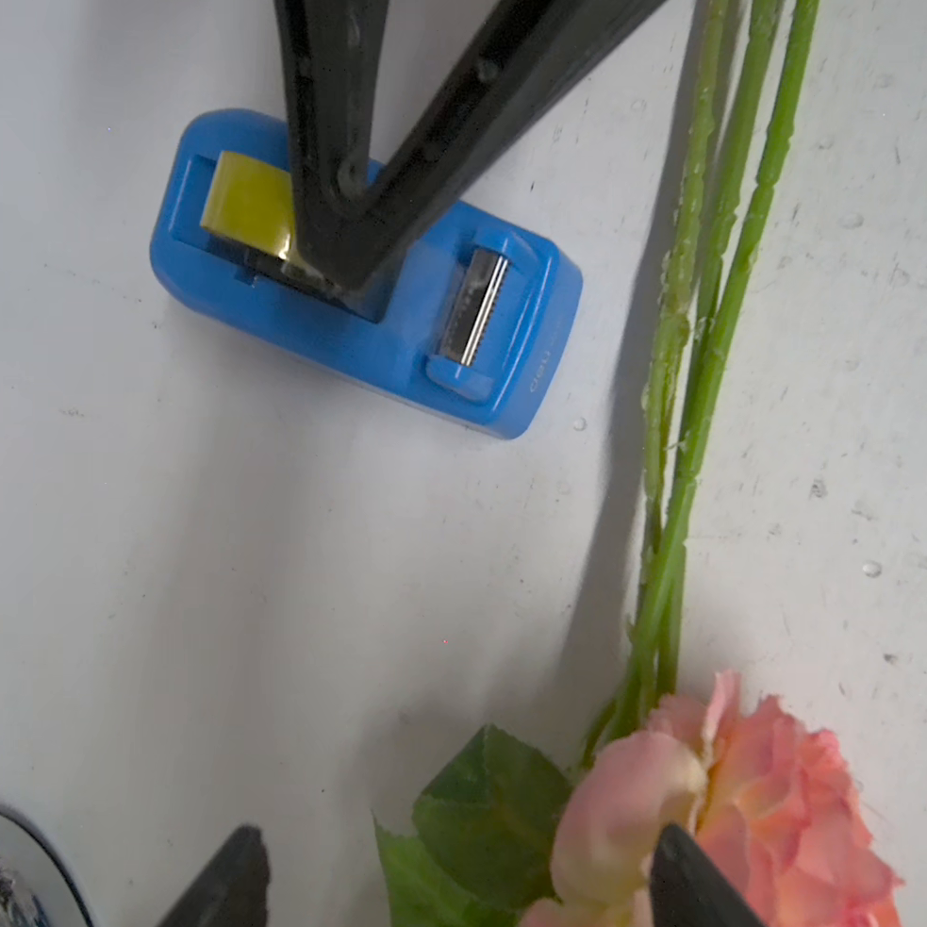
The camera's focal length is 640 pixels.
### How far apart are the jaw tips and the blue tape dispenser?
10.5 cm.

